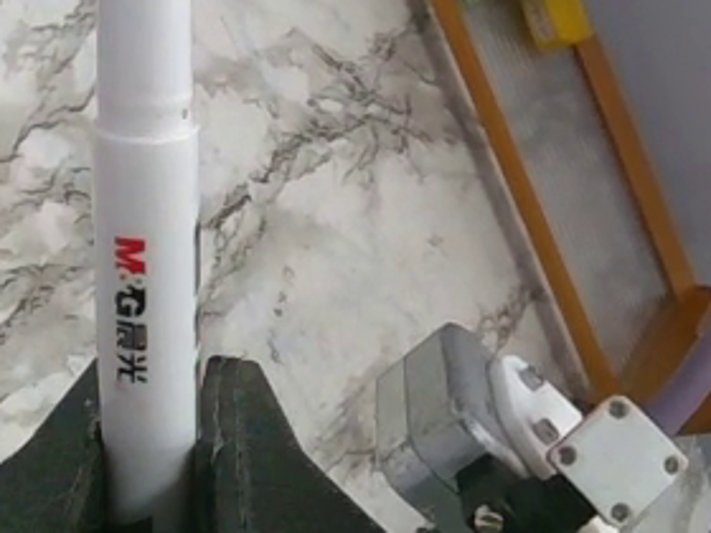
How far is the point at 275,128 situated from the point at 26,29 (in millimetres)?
131

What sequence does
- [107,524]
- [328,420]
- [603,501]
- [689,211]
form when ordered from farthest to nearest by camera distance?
1. [689,211]
2. [328,420]
3. [603,501]
4. [107,524]

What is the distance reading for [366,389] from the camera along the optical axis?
474mm

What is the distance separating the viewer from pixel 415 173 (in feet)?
1.799

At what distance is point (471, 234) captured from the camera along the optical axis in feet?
1.904

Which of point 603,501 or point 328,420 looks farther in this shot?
point 328,420

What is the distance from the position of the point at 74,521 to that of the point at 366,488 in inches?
14.83

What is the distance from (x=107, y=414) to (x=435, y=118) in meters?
0.486

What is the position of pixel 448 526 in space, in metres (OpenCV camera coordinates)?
(0.018, 0.051, 0.222)

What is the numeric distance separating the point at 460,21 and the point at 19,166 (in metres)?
0.306

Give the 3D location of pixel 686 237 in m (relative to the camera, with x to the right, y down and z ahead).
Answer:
(0.218, -0.020, 0.764)

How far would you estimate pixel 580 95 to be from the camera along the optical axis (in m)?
0.728

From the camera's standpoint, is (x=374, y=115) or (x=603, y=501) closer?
(x=603, y=501)

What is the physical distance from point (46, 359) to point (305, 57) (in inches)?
8.40

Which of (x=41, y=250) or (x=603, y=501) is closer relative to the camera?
(x=603, y=501)

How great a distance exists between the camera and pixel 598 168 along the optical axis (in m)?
0.727

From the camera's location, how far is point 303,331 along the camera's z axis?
447 millimetres

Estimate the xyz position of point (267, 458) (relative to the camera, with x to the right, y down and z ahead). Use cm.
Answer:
(-0.8, 1.8, 10.4)

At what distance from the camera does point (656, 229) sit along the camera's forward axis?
2.482 ft

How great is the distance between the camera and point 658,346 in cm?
69.9

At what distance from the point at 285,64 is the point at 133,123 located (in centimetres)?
39.3

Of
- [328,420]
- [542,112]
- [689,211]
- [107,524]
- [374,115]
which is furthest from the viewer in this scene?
[689,211]

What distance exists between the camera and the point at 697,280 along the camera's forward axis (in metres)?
0.767
